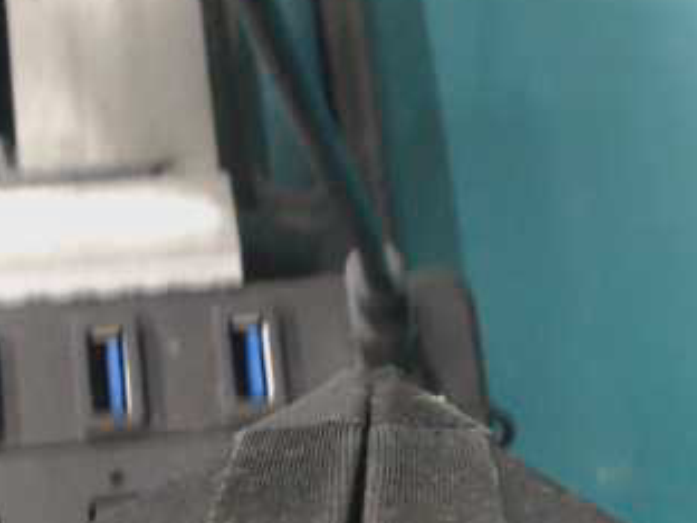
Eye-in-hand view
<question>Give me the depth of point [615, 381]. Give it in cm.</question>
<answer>27.6</answer>
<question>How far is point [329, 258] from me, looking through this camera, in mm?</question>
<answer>270</answer>
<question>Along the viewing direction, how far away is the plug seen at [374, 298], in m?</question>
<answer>0.182</answer>
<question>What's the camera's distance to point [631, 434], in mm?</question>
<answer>272</answer>
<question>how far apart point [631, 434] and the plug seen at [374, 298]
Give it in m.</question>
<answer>0.107</answer>
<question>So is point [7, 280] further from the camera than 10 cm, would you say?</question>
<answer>Yes</answer>
